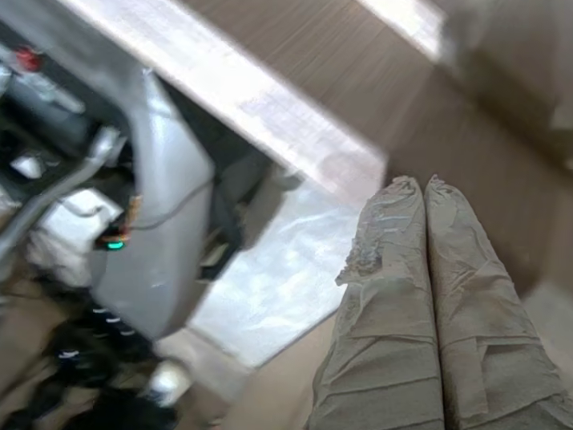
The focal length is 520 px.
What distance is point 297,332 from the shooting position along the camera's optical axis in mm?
1144

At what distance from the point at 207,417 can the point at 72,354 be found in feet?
1.198

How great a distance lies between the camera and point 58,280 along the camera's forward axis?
137.3cm

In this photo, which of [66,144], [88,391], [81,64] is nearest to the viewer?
[81,64]

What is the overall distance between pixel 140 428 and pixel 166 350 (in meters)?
0.196

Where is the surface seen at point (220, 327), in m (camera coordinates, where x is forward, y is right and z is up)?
(1.272, -0.151, -0.271)

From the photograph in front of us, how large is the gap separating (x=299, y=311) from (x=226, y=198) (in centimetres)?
50.6

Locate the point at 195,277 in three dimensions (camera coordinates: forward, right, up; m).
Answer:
(0.780, -0.129, -0.092)

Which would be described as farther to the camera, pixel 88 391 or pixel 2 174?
pixel 88 391

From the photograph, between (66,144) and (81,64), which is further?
(66,144)

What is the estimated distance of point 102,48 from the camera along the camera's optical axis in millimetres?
539

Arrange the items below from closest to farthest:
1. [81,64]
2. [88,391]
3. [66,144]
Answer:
[81,64]
[66,144]
[88,391]

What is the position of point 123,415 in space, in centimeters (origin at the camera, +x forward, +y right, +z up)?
(132.9, -39.3, -49.3)

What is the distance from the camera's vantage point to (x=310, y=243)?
0.953m

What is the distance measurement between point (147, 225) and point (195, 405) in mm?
847

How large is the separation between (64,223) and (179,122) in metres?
0.817

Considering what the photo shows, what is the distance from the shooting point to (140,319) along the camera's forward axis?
883 mm

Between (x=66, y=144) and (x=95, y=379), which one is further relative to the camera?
(x=95, y=379)

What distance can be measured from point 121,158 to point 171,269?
16.5cm

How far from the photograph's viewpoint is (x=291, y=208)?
920mm

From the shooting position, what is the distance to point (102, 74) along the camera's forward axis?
555 mm

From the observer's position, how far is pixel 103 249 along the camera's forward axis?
785mm

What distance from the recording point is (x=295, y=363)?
3.402 ft
